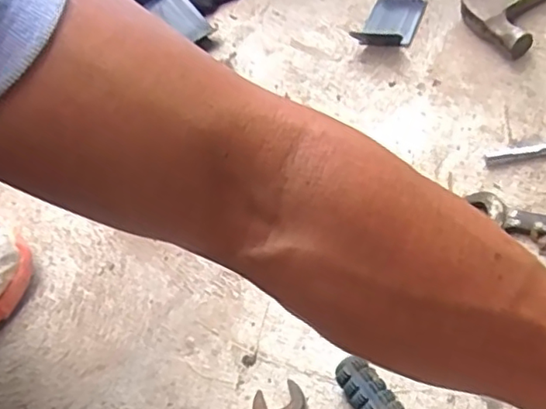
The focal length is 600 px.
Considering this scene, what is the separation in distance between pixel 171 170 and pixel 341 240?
0.072 metres

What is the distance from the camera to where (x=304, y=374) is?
1.549ft

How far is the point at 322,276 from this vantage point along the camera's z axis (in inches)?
9.99

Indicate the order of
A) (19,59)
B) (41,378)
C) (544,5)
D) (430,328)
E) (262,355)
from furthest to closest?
(544,5) > (41,378) > (262,355) > (430,328) > (19,59)

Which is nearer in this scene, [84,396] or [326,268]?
[326,268]

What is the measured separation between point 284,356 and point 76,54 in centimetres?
32.8

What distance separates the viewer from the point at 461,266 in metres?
0.242

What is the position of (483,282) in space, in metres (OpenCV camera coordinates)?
(0.089, 0.033, 0.243)

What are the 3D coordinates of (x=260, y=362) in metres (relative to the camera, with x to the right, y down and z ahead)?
(-0.010, 0.130, 0.488)

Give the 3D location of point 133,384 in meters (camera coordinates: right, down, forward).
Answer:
(-0.114, 0.150, 0.510)

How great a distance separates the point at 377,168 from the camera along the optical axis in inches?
9.79

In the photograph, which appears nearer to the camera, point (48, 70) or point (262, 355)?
point (48, 70)

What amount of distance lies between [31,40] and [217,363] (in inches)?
13.43

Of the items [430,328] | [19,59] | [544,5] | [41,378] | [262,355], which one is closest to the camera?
[19,59]

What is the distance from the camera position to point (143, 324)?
0.542m

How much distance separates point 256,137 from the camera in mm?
247

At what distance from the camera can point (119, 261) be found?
59.3 cm

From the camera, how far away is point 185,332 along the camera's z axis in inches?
20.63

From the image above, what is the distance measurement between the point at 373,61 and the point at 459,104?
0.119 meters

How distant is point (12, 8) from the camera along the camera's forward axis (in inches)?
8.33

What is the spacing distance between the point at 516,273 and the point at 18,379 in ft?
1.505
